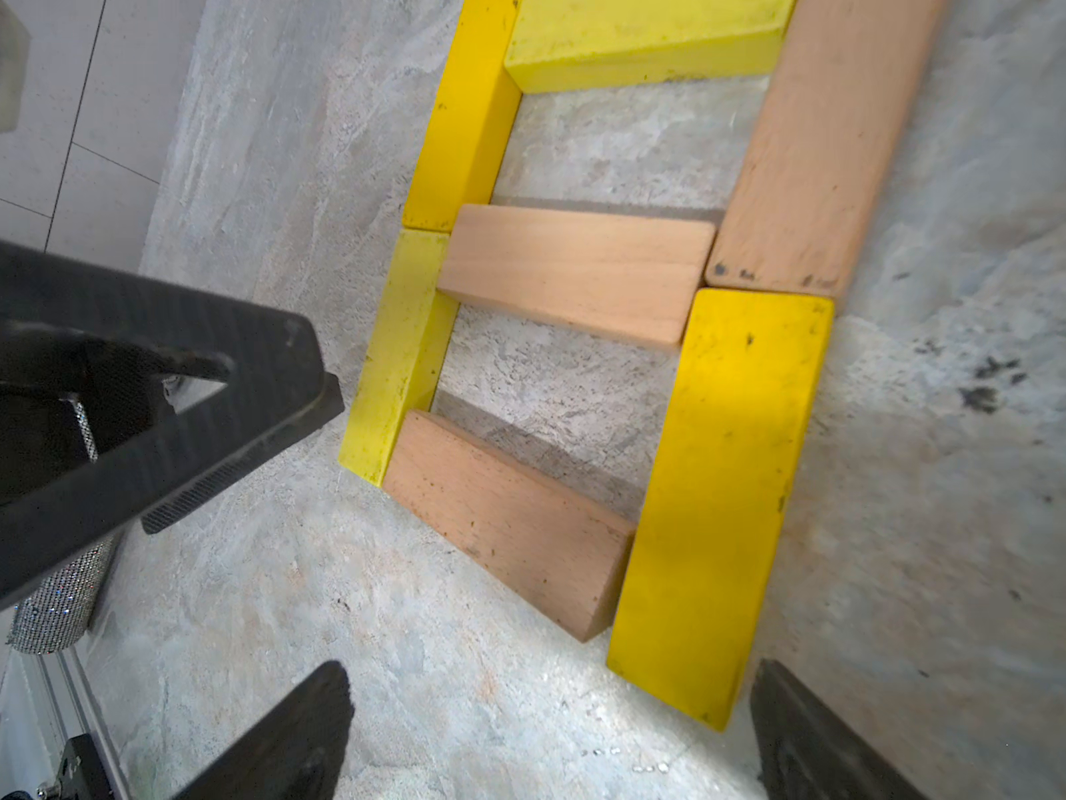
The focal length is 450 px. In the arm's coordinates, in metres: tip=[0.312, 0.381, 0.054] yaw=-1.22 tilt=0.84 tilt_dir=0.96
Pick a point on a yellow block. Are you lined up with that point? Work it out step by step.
Yellow block: at (756, 340)
Spot straight below the gripper: (600, 649)
Gap right in the picture ≈ 0.043 m
Gap up in the picture ≈ 0.069 m
Picture right, in the arm's axes = (cos(yaw), sin(yaw)) = (cos(-1.22), sin(-1.22)) = (0.344, -0.939)
Picture up, in the arm's axes = (-sin(yaw), cos(yaw)) = (0.939, 0.344)
Move = gap right × picture right + gap up × picture up = 0.043 × (0.344, -0.939) + 0.069 × (0.939, 0.344) = (0.080, -0.017) m
Target = tip + move = (0.312, 0.381) + (0.080, -0.017) = (0.392, 0.364) m
Distance to move = √(0.080² + (-0.017)²) = 0.082 m
Lined up (within 0.02 m)? 0.082 ≥ 0.02, so no
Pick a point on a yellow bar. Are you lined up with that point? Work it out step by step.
Yellow bar: at (476, 104)
Spot straight below the gripper: (600, 649)
Gap right in the picture ≈ -0.039 m
Gap up in the picture ≈ 0.166 m
Picture right, in the arm's axes = (cos(yaw), sin(yaw)) = (cos(-1.22), sin(-1.22)) = (0.344, -0.939)
Picture up, in the arm's axes = (-sin(yaw), cos(yaw)) = (0.939, 0.344)
Move = gap right × picture right + gap up × picture up = -0.039 × (0.344, -0.939) + 0.166 × (0.939, 0.344) = (0.142, 0.094) m
Target = tip + move = (0.312, 0.381) + (0.142, 0.094) = (0.454, 0.475) m
Distance to move = √(0.142² + 0.094²) = 0.170 m
Lined up (within 0.02 m)? 0.170 ≥ 0.02, so no
